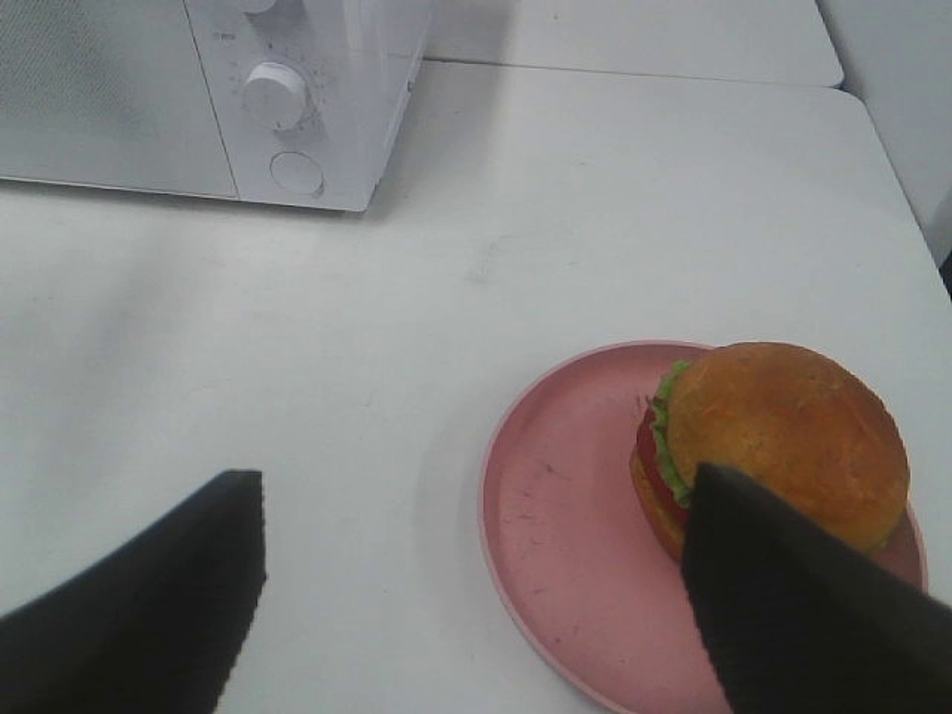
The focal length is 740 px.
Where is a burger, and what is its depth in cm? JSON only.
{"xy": [781, 438], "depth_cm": 30.6}
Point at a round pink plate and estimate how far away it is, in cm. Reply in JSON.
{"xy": [565, 521], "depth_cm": 38.4}
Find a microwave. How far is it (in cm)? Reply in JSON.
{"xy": [225, 89], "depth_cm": 46.6}
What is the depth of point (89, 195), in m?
0.562
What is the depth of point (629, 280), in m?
0.511
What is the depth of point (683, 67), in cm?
70.1
